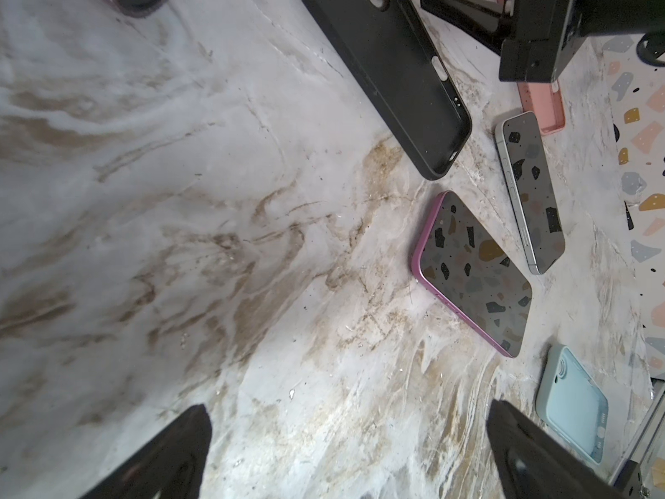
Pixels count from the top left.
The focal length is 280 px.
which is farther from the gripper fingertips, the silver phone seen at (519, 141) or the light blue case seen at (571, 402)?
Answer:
the light blue case
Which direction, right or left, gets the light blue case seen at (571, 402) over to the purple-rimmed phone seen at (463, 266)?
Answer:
left
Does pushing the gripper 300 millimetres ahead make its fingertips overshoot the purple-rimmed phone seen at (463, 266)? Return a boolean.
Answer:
true
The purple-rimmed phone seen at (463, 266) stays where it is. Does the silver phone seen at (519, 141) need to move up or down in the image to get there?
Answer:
down
